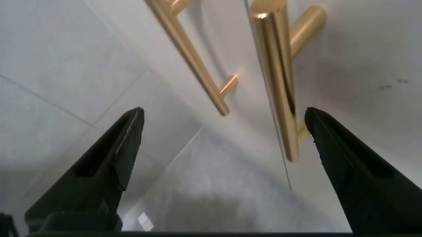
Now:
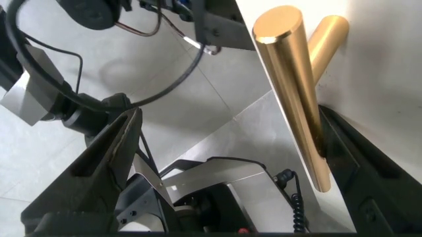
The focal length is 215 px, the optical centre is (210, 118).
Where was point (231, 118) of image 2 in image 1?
[165, 169]
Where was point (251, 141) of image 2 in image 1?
[187, 191]
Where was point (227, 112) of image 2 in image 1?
[158, 166]
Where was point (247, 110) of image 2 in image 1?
[179, 158]
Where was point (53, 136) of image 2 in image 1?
out of view
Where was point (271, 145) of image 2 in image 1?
[206, 194]
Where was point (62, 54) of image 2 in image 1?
out of view
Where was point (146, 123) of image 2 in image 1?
hidden
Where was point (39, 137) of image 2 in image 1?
out of view
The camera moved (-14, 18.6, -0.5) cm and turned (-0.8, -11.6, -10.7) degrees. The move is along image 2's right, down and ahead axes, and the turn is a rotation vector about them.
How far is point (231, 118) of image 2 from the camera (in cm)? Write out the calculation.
Same point in image 1: (165, 169)
Lens distortion: small
Without the rotation = (165, 169) rotated by (0.8, 11.6, 10.7) degrees = (201, 160)
Parallax in y = 160 - 118 = 42 px
Pixels from centre = 160 - 118 = 42 px
Depth = (focal length * move down - pixels from centre * move ahead) / parallax = (215 * 18.6 - 42 * (-0.5)) / 42 = (3999 - (-21)) / 42 = 4020 / 42 = 95.7 cm
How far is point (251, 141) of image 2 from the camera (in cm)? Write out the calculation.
Same point in image 1: (187, 191)
Lens distortion: small
Without the rotation = (187, 191) rotated by (0.8, 11.6, 10.7) degrees = (218, 186)
Parallax in y = 186 - 141 = 45 px
Pixels from centre = 186 - 118 = 68 px
Depth = (focal length * move down - pixels from centre * move ahead) / parallax = (215 * 18.6 - 68 * (-0.5)) / 45 = (3999 - (-34)) / 45 = 4033 / 45 = 89.6 cm
